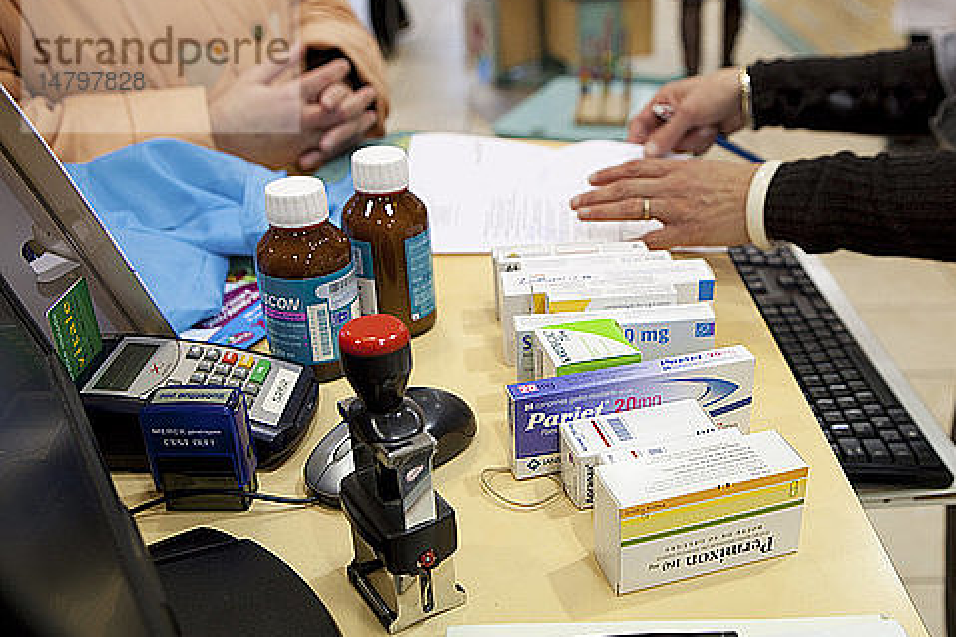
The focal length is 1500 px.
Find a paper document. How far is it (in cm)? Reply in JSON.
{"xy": [511, 190], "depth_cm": 119.7}
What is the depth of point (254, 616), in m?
0.759
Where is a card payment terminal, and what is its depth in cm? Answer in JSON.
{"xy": [194, 366], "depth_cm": 89.1}
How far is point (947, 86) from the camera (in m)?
1.195
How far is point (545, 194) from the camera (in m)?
1.186
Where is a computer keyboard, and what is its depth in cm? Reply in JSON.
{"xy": [839, 378], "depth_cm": 101.3}
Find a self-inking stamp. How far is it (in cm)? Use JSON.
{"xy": [396, 482], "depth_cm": 73.7}
